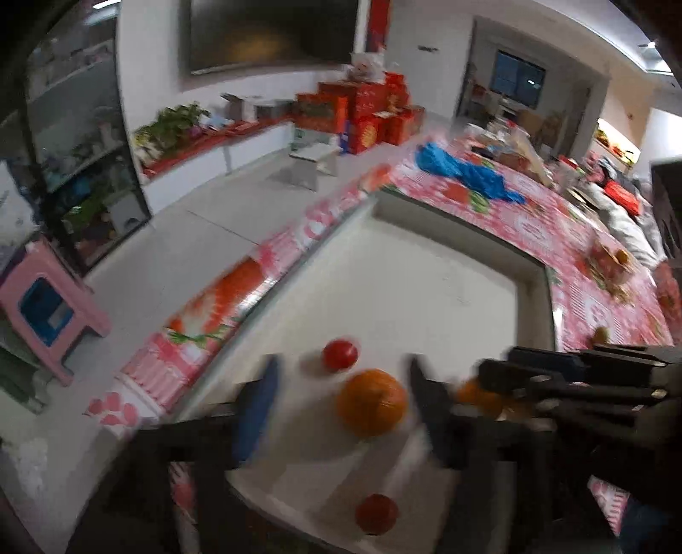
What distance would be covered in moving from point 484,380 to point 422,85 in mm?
4809

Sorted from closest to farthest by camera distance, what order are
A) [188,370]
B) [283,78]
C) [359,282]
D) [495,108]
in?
[188,370] → [359,282] → [283,78] → [495,108]

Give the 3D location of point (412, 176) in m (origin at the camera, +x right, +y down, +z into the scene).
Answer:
(0.113, -0.189, 0.391)

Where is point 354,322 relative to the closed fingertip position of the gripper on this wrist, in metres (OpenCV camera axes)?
(0.008, -0.011, 0.068)

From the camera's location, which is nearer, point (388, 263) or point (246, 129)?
point (388, 263)

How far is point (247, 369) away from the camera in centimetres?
16.1

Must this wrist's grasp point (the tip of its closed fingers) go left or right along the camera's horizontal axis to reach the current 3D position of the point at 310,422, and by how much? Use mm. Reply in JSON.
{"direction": "left", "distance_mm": 20}

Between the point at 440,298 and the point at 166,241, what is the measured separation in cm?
127.1

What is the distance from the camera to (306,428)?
144 millimetres

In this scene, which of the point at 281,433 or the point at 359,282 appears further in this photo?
the point at 359,282

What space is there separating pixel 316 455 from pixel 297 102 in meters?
2.018

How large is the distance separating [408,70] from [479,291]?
15.632 feet

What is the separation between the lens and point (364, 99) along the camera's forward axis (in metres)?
1.634

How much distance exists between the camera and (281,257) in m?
0.216

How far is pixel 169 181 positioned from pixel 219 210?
33.4 centimetres

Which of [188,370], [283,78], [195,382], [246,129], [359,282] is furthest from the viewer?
[283,78]

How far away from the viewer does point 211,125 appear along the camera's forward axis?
4.266 feet

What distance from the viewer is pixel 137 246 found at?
99.6cm

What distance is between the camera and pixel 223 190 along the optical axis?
1.347m

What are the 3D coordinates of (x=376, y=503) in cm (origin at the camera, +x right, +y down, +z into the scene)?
(1.7, 11.0, 10.3)

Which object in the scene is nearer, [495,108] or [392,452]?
[392,452]

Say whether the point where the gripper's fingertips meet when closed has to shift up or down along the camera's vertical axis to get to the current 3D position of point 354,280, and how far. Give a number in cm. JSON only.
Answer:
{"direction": "up", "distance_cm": 4.4}

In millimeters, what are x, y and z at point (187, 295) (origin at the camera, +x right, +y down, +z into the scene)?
(-596, 15, 883)

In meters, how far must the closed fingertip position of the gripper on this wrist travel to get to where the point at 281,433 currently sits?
0.064

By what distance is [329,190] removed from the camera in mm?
1413

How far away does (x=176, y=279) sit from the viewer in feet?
3.016

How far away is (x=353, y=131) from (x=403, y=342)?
195.4cm
